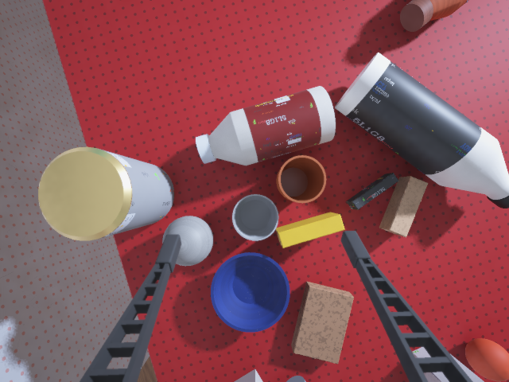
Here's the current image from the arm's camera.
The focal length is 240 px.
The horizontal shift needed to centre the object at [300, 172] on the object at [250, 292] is 133 millimetres.
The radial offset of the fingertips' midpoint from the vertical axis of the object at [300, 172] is 61 millimetres.
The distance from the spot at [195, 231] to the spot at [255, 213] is 76 millimetres.
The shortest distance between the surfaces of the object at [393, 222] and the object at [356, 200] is 8 millimetres.
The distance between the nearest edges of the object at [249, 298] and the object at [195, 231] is 18 millimetres.
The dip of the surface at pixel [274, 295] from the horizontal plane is 42 degrees.
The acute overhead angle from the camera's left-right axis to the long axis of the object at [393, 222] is 67 degrees.
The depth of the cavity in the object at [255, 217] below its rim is 34 millimetres.
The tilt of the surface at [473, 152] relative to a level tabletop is 12 degrees.
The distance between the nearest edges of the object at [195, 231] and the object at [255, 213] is 28 millimetres.
